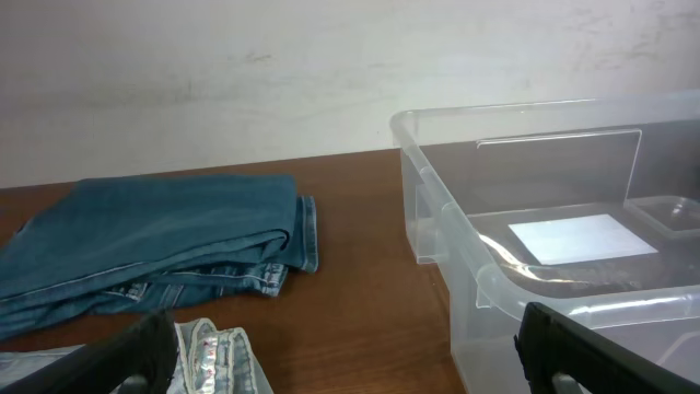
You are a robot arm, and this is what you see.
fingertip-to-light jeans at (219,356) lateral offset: Left: 0.085 metres
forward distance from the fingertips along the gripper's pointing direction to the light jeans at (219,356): 0.089 metres
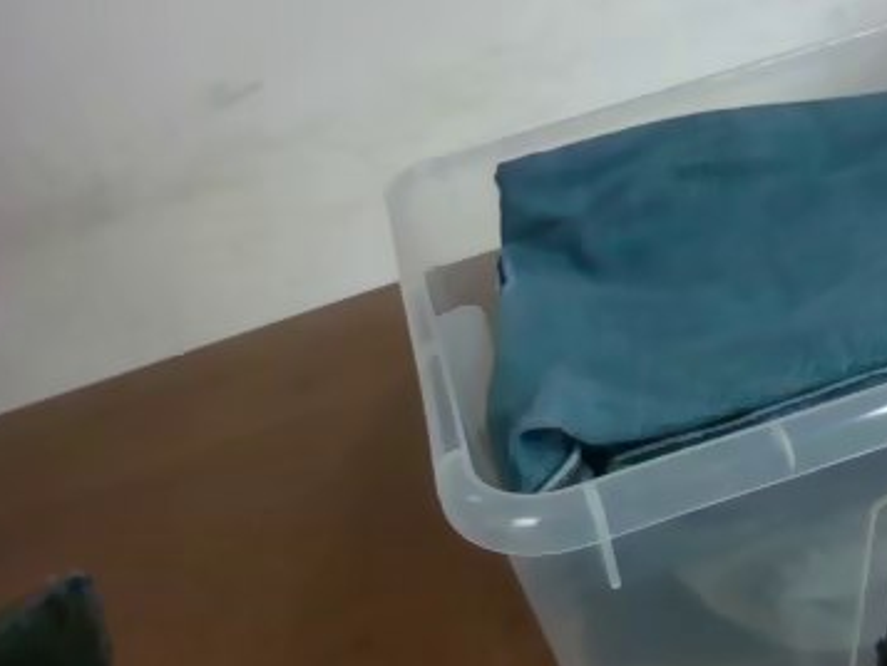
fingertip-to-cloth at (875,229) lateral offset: Right: 0.134 metres
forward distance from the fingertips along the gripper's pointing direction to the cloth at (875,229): 0.207 metres
